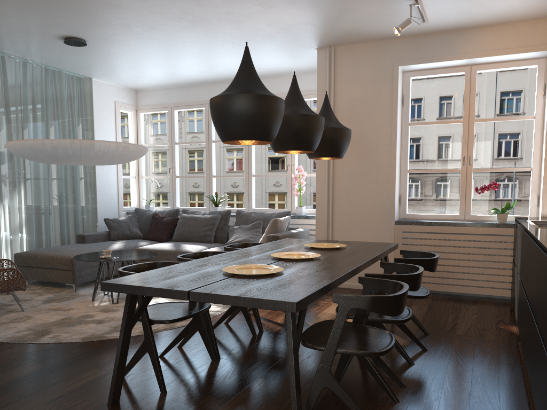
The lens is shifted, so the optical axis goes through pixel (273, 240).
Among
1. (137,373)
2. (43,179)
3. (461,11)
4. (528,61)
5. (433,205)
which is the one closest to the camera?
(137,373)

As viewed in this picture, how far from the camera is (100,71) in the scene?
6.54m

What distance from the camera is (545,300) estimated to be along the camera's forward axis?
2.14m

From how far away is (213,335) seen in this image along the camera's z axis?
10.7ft

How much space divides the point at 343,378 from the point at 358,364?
10.2 inches

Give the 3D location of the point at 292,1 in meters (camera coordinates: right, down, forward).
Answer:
(0.17, -2.08, 4.12)

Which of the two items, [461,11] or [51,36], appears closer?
[461,11]

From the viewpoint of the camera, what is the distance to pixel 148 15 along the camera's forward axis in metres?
4.45

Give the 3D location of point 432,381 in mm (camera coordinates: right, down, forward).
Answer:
(961, 852, 2855)

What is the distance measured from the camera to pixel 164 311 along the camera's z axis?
2939mm

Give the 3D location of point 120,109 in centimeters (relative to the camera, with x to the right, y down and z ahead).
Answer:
(-241, -208, 746)

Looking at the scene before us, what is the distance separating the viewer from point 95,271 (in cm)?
559

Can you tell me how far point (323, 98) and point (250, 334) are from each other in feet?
10.0

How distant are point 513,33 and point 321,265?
3450 mm

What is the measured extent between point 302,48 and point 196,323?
3691mm

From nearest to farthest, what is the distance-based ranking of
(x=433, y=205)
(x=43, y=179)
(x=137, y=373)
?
(x=137, y=373)
(x=43, y=179)
(x=433, y=205)

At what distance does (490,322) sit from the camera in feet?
13.5

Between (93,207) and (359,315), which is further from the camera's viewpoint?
(93,207)

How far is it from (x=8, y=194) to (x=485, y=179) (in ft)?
172

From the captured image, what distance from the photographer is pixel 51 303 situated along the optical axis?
477 centimetres

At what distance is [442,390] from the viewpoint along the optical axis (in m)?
2.73

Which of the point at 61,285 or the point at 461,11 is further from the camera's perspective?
the point at 61,285

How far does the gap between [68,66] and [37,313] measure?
140 inches
